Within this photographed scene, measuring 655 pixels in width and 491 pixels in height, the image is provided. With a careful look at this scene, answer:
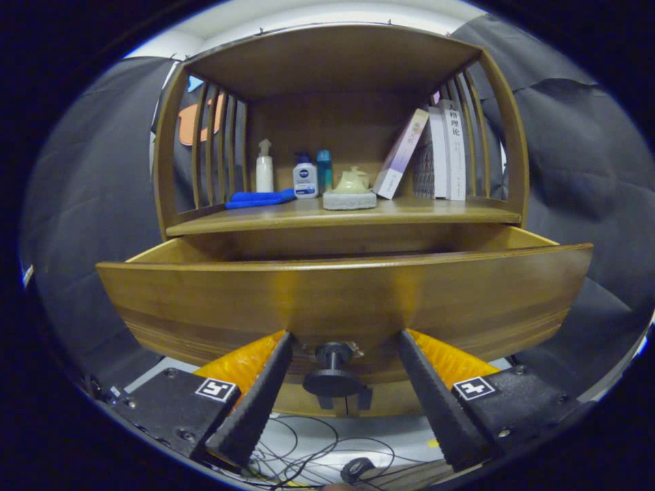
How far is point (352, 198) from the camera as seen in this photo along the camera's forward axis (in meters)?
0.278

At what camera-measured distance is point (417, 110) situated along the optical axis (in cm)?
34.2

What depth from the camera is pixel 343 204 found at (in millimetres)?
280

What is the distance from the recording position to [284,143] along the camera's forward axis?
21.65 inches

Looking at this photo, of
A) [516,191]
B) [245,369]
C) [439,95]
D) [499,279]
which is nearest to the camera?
[245,369]

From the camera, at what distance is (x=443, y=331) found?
5.63 inches

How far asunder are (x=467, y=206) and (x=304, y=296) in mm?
301

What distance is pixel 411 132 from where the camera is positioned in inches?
14.17

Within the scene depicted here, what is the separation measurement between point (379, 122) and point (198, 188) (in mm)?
490

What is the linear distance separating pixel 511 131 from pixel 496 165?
27.83 inches

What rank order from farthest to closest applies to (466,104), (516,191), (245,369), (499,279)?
(466,104) → (516,191) → (499,279) → (245,369)

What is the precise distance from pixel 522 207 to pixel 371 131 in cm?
45.3

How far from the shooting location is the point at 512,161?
204mm

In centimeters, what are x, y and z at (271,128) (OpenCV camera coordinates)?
(-17.0, -38.7, 53.6)

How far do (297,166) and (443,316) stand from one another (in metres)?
0.514

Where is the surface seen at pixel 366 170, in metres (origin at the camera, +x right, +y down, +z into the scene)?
(0.100, -0.233, 0.552)

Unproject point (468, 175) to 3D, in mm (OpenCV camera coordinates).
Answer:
(282, -167, 358)

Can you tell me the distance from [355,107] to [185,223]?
53.7 cm

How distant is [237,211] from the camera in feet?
1.346

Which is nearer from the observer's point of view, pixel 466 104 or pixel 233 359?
pixel 233 359

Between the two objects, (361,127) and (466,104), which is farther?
(361,127)

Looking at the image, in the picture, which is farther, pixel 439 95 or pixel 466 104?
pixel 439 95

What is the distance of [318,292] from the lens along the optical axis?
13.5 centimetres
